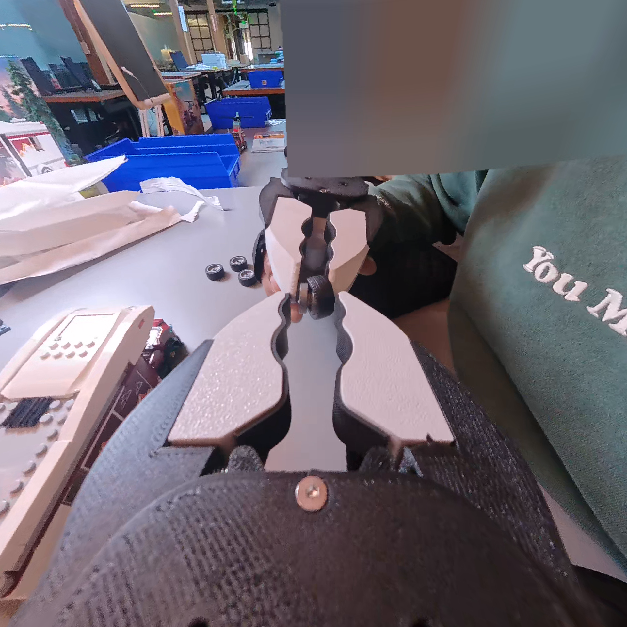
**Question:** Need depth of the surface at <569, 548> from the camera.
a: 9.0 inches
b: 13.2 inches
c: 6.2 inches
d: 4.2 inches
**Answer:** c

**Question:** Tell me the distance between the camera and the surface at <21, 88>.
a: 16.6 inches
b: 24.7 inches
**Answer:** a

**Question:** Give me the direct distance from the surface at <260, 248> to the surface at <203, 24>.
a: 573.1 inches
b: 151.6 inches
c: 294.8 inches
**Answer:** c

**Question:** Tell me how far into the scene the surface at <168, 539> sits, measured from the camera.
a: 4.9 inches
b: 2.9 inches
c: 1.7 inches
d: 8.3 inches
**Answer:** c

